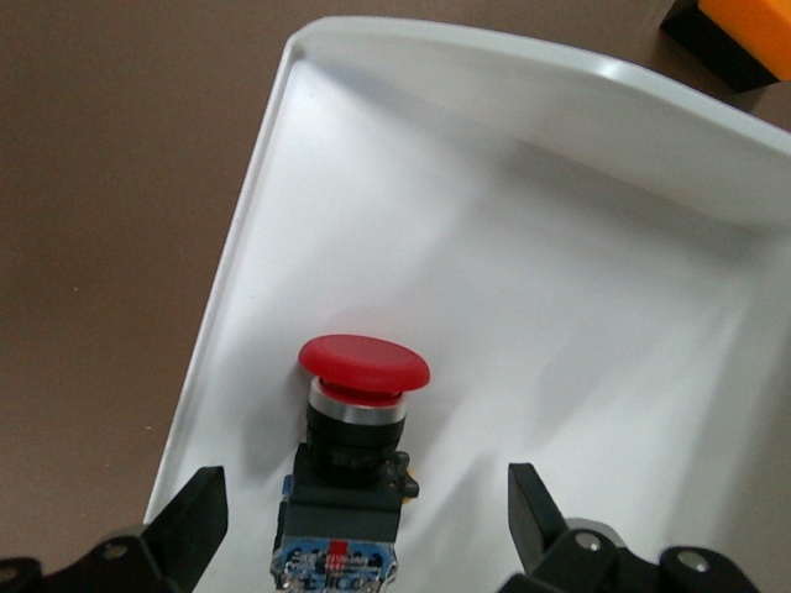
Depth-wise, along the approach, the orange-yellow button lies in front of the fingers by 12.7 centimeters.
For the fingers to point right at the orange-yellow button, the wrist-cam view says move up.
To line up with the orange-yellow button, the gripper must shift right.
